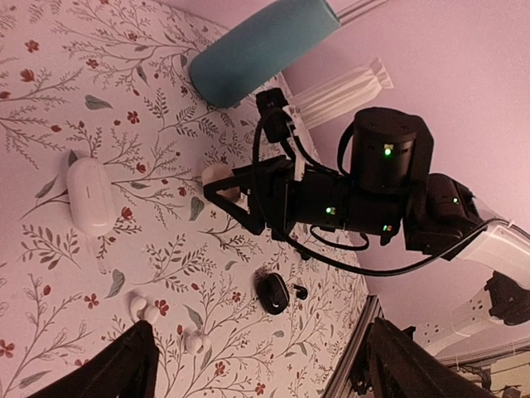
Getting the TCP in line with the white charging case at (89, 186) takes 13.9 centimeters to the left and 0.9 centimeters up.
Along the tool axis, the white charging case sits beyond the tool tip by 11.7 centimeters.
